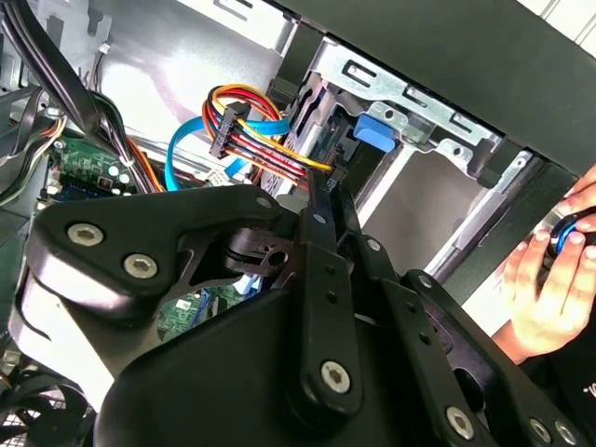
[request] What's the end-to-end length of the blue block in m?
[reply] 0.018 m
